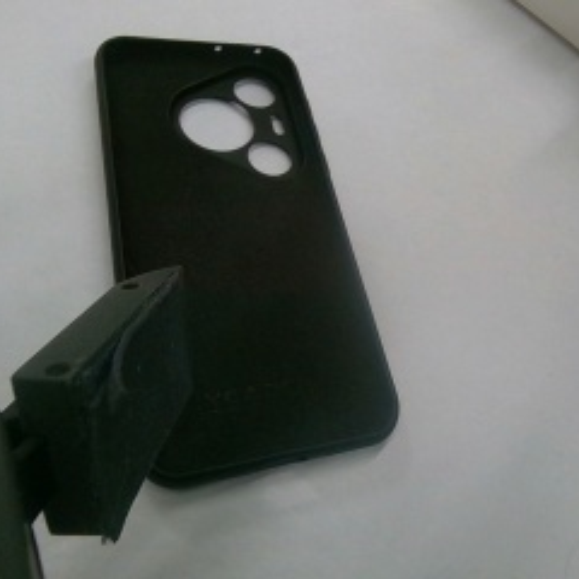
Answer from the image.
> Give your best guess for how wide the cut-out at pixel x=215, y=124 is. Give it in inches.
1.1 in
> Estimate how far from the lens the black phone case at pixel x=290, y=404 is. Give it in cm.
15.9 cm
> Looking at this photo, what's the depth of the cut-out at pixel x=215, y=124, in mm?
209 mm
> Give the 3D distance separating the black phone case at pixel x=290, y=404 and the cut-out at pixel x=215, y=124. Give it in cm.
11.8 cm
